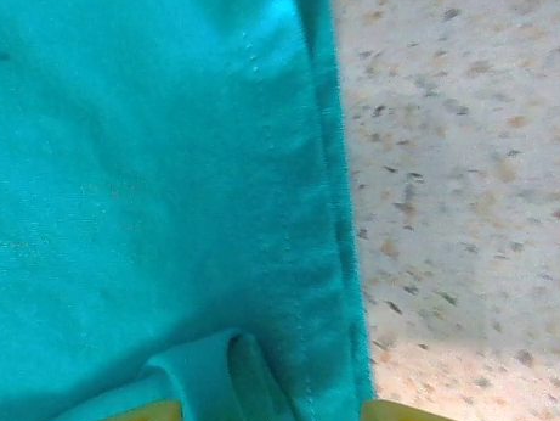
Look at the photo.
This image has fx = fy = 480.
Operator: How far is the surface at (x=225, y=341) to the surface at (x=9, y=136) (inches)? Digits only.
Robot: 3.0
Operator: Between the surface at (x=538, y=149) and the surface at (x=15, y=203), how much farther out is the latter (inches)? Digits only.
Robot: 0.9
Operator: depth of the surface at (x=242, y=246)
(Unit: inches) Digits only.
Robot: 4.4
Operator: How far do you reckon the surface at (x=538, y=149) is from the surface at (x=242, y=246) (inches)? Digits only.
Robot: 2.6
Operator: I need the actual distance from the surface at (x=168, y=371) to the surface at (x=15, y=203), not the on-screen one. (Unit: inches) Digits only.
Robot: 2.4
